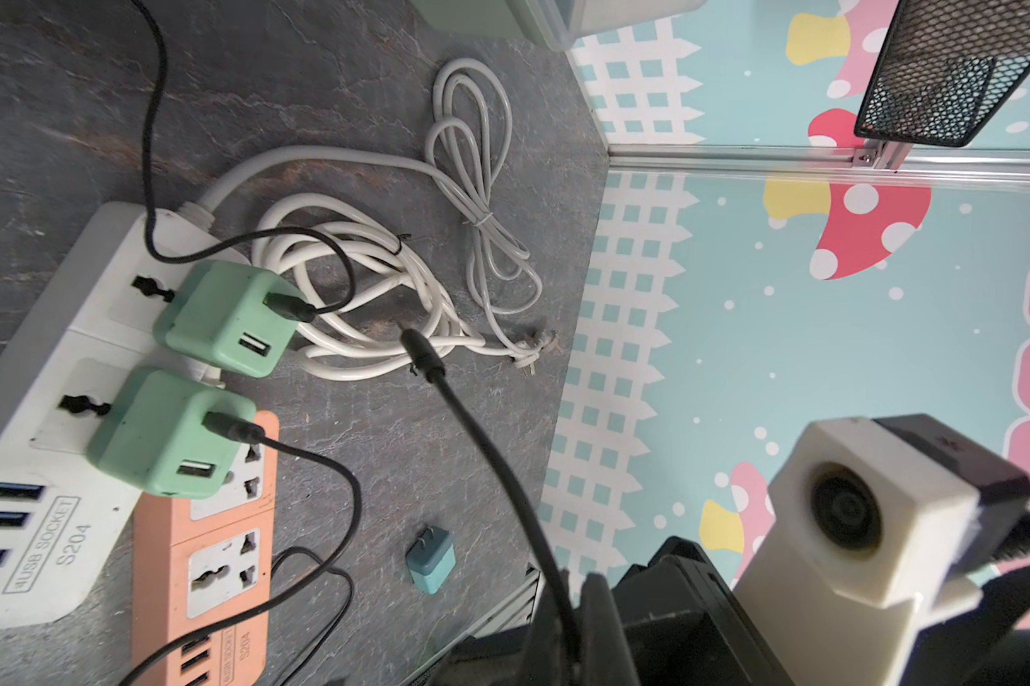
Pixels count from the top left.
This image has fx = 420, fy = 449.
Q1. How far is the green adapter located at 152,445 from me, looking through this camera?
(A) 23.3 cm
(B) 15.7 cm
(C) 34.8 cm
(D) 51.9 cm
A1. B

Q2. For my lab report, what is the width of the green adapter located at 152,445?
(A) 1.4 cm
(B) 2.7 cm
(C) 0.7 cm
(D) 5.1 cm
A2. D

